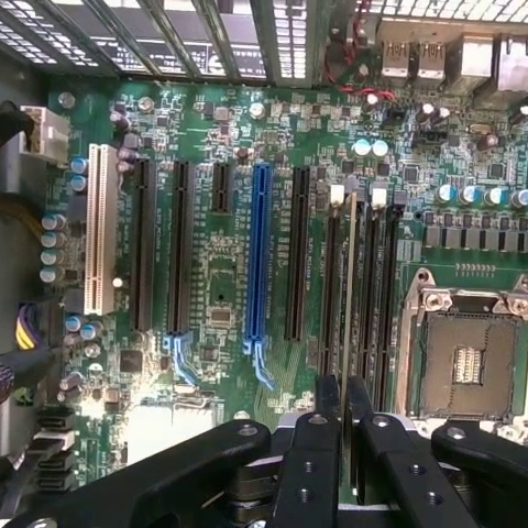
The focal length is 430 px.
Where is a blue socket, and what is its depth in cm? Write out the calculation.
Pixel: (257, 265)
Edges: (258, 164), (258, 380)
Span in the image = 380 - 164 = 216 px
True span ≈ 10.8 cm
Depth = focal length · true span / span in the image = 430 · 10.8 / 216 = 21.5 cm
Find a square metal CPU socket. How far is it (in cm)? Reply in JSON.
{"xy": [469, 352], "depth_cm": 23.2}
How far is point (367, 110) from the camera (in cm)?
22.4
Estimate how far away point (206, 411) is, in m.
0.231
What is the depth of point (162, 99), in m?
0.224
